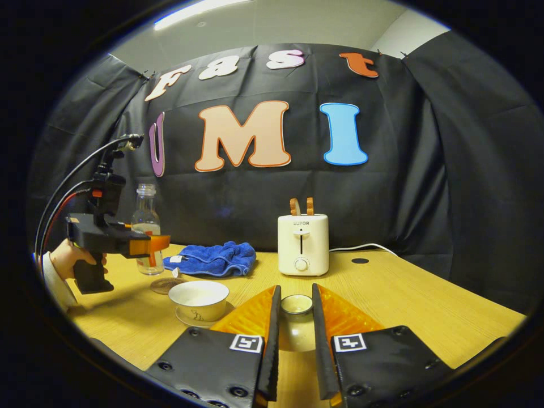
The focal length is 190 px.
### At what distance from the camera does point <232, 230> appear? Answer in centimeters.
73.2

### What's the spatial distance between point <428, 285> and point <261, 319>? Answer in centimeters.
38.2

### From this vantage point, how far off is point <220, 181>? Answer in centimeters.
71.4

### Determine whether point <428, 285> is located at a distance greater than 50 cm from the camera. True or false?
False

